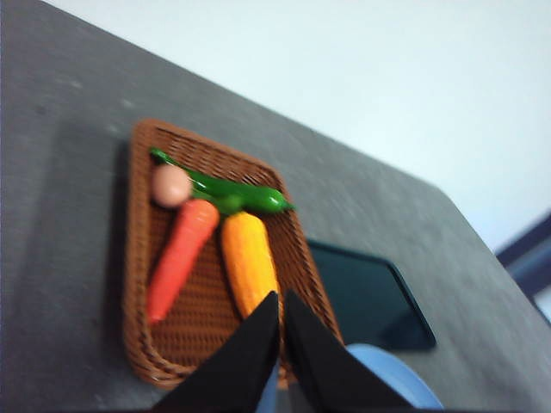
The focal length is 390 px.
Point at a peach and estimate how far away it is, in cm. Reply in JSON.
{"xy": [171, 185], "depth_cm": 40.2}
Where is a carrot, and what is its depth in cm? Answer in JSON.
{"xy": [180, 257], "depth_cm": 34.9}
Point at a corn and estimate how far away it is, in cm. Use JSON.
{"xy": [248, 261], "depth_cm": 38.0}
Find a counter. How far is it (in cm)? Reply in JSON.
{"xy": [69, 155], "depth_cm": 41.4}
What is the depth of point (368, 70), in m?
0.832
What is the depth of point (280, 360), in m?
0.305
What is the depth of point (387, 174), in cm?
101.7
